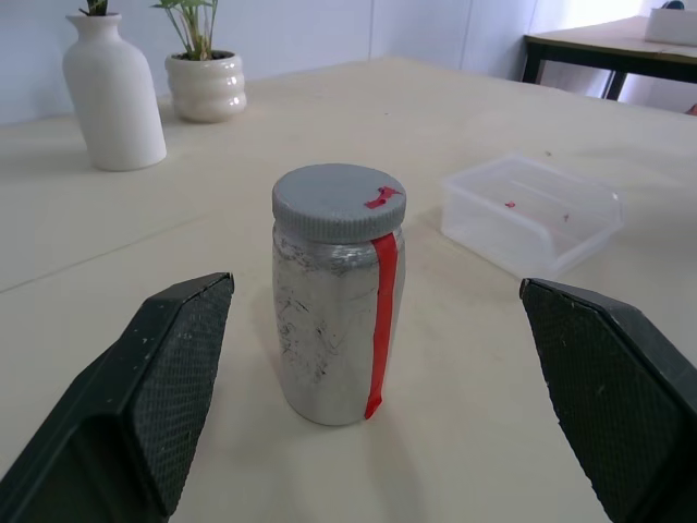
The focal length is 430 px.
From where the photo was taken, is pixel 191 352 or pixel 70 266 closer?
pixel 191 352

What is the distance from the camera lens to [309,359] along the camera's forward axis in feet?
0.565

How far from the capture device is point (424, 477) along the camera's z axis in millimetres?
173

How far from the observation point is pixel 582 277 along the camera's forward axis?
0.951 ft

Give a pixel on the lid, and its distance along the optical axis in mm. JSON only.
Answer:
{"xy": [339, 199], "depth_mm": 149}

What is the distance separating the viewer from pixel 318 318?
0.523 ft

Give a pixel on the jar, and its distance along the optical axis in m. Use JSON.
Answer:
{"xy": [337, 306], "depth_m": 0.155}

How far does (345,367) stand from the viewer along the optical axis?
17.3 cm

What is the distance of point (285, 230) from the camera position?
0.150 meters

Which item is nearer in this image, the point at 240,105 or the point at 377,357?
the point at 377,357

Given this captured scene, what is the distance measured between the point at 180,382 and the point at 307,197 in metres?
0.091

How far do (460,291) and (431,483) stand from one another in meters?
0.134

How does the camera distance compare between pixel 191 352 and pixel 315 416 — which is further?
pixel 315 416

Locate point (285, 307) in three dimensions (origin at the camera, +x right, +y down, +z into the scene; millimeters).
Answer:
(-24, 17, 166)

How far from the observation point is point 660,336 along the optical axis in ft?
0.225

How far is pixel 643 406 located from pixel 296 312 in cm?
11.8

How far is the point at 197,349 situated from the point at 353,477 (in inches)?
4.82

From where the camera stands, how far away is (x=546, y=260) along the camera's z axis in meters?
0.285

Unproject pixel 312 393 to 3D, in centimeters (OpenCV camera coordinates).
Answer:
(-1.5, 5.6, 18.3)
